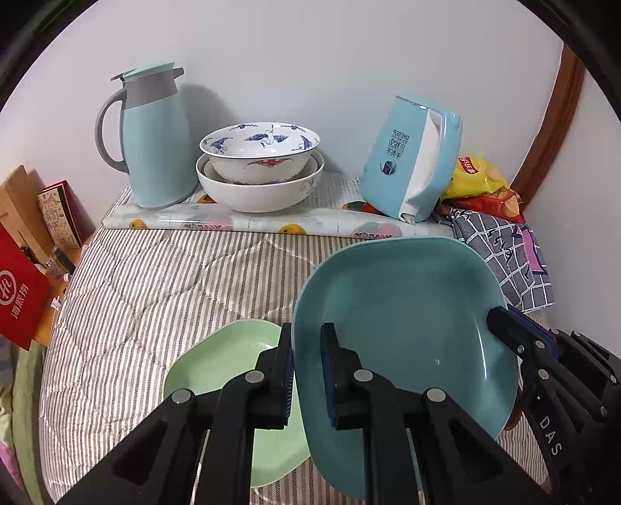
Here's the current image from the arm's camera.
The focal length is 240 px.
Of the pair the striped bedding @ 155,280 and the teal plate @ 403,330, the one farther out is the striped bedding.
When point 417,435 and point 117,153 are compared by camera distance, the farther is point 117,153.
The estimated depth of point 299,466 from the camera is 17 cm.
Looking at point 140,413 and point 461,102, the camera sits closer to point 140,413.
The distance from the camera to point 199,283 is 28 cm.
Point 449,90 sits 31 cm from the camera.
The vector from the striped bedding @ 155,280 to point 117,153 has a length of 26 cm.
